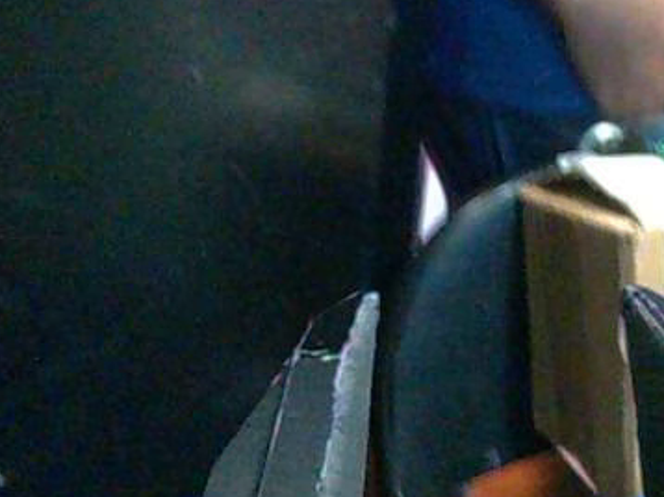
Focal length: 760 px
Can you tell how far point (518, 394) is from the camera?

About 16.0 inches

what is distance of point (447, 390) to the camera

About 15.7 inches

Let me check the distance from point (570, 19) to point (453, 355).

About 7.2 inches

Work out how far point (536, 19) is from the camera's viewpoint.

About 15.3 inches

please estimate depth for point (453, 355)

About 15.5 inches

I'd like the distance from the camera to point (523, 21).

About 15.5 inches

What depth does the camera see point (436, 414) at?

About 15.8 inches

